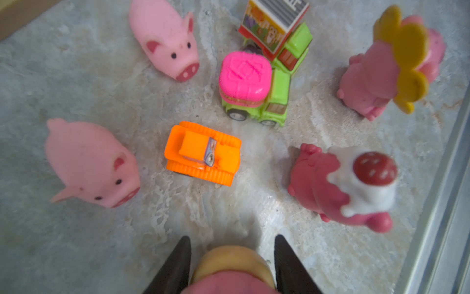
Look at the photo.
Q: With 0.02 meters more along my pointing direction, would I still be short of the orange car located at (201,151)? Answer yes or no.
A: No
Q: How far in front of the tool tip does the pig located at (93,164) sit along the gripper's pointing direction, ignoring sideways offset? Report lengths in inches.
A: 0.3 inches
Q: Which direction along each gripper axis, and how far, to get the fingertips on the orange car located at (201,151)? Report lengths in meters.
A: Left: 0.014 meters; up: 0.051 meters; forward: 0.010 meters
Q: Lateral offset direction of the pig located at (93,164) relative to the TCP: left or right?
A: Left
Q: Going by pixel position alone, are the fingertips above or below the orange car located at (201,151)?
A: Below
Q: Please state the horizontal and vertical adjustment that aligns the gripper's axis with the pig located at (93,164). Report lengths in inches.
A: Left: 2.6 inches; up: 1.8 inches
